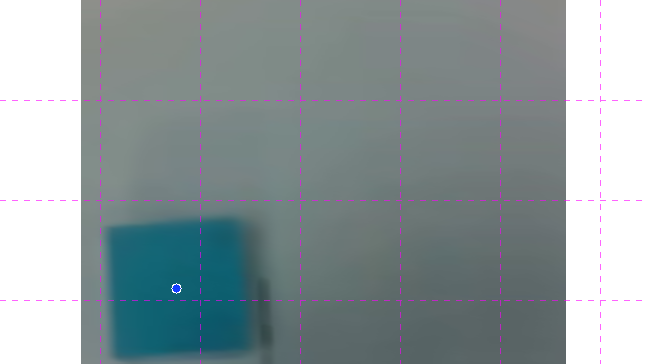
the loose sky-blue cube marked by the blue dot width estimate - 1.6 inches
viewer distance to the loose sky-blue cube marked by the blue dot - 10.7 inches
